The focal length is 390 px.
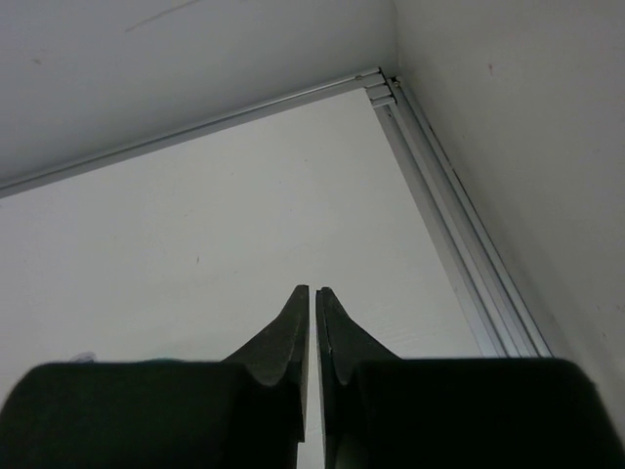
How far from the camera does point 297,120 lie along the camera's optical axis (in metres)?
0.558

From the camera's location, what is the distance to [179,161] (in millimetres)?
562

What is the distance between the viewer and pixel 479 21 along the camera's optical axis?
1.062 feet

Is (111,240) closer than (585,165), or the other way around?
(585,165)

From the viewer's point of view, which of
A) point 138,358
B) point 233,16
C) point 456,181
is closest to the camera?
point 138,358

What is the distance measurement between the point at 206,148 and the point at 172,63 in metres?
0.129

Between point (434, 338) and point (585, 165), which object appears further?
point (434, 338)

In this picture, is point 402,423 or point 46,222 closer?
point 402,423

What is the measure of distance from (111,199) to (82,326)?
189 millimetres

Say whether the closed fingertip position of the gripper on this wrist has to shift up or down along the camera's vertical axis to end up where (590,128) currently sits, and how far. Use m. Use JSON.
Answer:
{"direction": "up", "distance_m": 0.089}

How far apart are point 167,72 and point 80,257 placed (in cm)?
29.0

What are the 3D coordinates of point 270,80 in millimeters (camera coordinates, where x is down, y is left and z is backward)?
(-249, 78, -601)

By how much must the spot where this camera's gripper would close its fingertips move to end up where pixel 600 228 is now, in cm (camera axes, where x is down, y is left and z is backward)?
(-2.9, -18.5, -9.8)

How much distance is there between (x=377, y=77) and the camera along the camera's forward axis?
1.958ft

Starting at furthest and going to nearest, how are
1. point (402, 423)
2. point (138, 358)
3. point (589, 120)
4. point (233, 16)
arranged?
point (233, 16)
point (138, 358)
point (589, 120)
point (402, 423)

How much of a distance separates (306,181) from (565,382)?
18.73 inches

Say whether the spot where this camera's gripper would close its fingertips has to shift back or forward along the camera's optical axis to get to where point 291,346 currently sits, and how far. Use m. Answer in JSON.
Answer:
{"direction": "back", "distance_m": 0.061}

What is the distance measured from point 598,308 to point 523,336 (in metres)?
0.117

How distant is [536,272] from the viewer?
351mm

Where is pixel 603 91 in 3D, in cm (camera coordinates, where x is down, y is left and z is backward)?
(-8.3, -15.9, -21.3)

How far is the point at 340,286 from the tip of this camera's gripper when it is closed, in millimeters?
270

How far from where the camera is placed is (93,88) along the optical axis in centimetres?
55.6

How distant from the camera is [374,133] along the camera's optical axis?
0.518 metres

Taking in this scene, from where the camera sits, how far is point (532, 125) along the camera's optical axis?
0.290m

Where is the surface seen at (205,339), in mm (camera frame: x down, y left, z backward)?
(108, 123, -414)

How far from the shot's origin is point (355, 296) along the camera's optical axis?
0.407 meters

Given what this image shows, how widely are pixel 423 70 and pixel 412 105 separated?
0.065 meters
